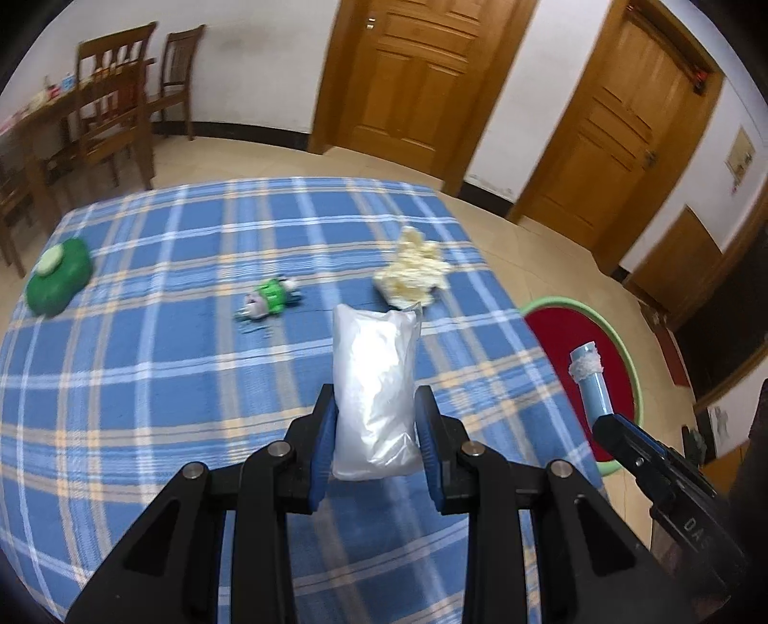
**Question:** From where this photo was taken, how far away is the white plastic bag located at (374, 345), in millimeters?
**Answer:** 113

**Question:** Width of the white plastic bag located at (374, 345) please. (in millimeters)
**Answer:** 31

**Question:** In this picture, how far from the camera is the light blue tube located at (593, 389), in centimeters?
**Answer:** 13.9

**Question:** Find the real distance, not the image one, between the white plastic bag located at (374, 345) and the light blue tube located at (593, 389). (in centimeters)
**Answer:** 13.6

